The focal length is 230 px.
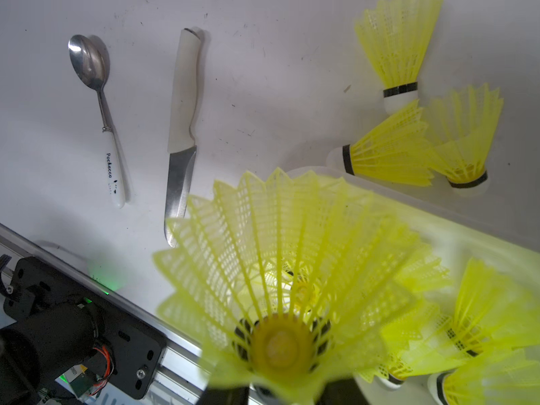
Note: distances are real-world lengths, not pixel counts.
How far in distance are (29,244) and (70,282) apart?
0.075 meters

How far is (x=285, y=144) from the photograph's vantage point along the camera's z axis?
0.725ft

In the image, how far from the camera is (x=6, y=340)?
7.46 inches

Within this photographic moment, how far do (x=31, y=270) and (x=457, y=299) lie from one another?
1.403ft

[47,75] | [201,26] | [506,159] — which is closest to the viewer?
[506,159]

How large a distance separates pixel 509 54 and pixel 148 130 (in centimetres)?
34.0

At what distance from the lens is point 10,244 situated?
0.916 feet

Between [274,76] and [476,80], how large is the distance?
0.579ft

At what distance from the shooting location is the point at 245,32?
0.729ft

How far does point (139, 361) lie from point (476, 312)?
320 mm

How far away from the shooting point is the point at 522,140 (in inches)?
7.34

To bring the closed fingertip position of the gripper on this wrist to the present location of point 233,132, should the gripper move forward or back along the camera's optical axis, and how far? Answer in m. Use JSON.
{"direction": "forward", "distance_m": 0.134}

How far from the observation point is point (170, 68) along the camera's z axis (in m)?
0.237

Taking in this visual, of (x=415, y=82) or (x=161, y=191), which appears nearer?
(x=415, y=82)

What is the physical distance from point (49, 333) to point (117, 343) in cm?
6.1

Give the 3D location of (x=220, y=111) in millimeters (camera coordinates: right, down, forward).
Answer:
(-50, -85, 230)

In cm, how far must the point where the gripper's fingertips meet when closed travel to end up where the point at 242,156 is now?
16.6

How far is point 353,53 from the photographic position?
0.206 m

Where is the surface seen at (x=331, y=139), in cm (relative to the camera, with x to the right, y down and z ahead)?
(5.8, -5.6, 21.3)

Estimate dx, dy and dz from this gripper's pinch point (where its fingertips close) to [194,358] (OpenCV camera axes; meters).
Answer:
(-0.085, 0.108, 0.154)

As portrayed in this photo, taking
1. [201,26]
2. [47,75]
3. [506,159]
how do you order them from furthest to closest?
[47,75] → [201,26] → [506,159]

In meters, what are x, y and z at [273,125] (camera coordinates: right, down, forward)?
(0.003, -0.070, 0.222)

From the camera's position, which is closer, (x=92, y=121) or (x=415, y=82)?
(x=415, y=82)

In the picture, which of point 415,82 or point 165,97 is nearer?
point 415,82

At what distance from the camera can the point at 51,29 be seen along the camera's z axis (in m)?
0.259

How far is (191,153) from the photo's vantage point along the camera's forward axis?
0.236m

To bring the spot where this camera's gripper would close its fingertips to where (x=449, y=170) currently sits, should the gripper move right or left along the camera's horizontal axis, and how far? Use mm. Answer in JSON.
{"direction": "right", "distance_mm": 142}
